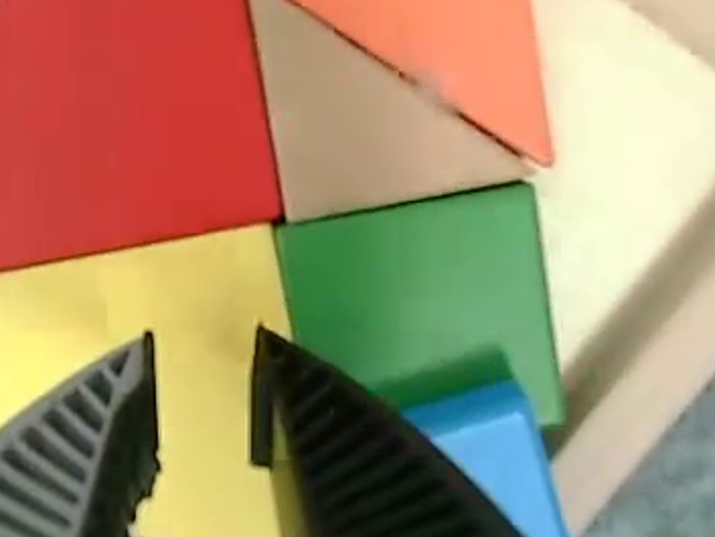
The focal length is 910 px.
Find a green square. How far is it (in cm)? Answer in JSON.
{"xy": [422, 282], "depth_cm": 12.5}
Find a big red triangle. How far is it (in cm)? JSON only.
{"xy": [90, 92], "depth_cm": 12.2}
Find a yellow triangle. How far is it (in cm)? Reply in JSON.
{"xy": [9, 335], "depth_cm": 12.9}
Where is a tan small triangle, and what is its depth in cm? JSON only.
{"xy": [351, 134], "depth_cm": 12.2}
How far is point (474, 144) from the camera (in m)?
0.122
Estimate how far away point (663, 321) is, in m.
0.126
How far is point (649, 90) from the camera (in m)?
0.126
